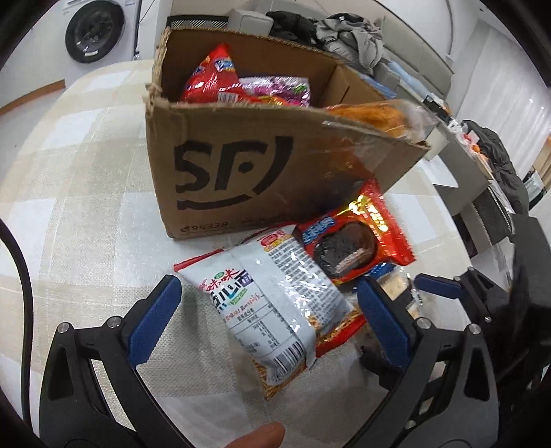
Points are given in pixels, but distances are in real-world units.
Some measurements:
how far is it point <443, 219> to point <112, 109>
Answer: 63.7 cm
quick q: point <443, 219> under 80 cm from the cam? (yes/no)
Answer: yes
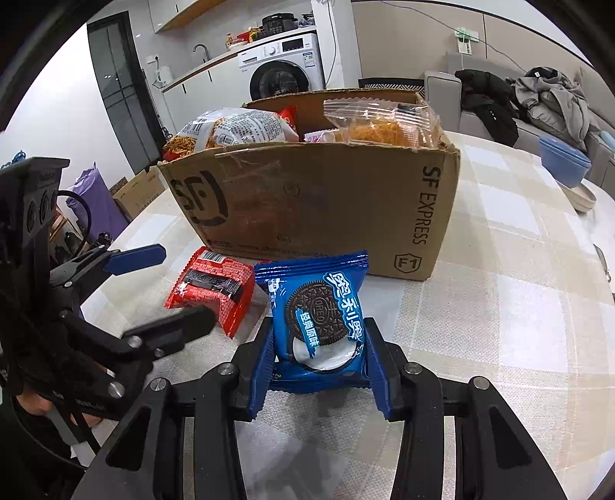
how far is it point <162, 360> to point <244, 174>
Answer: 17.0 cm
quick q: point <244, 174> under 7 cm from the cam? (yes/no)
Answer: no
